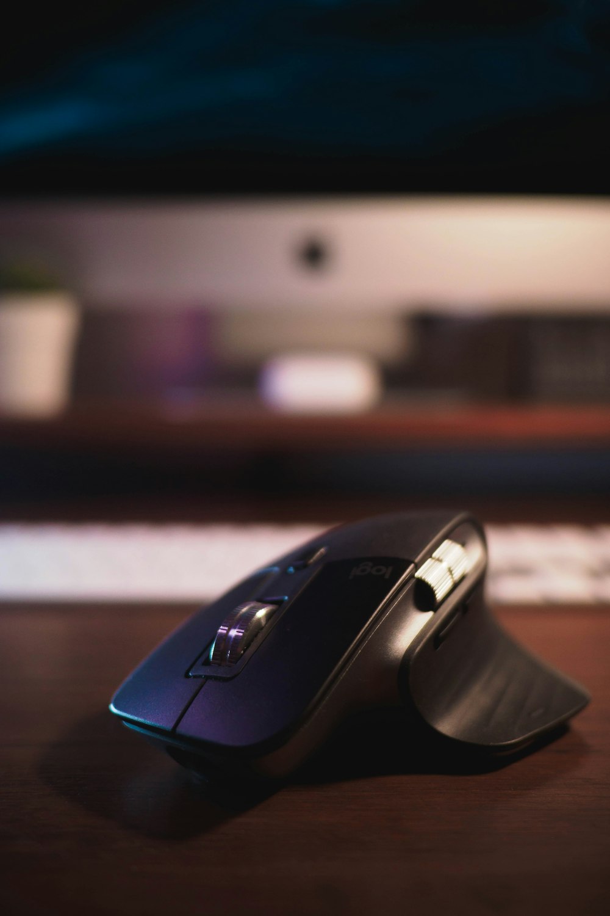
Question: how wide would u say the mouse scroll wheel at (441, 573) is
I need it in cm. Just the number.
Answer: 1.0

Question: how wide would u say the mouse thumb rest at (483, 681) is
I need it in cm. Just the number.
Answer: 3.0

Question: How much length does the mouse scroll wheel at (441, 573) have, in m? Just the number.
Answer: 0.019

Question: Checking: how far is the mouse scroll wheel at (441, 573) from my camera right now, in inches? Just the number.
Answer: 10.0

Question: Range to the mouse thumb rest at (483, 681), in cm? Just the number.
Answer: 25.7

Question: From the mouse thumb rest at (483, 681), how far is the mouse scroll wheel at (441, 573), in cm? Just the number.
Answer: 3.1

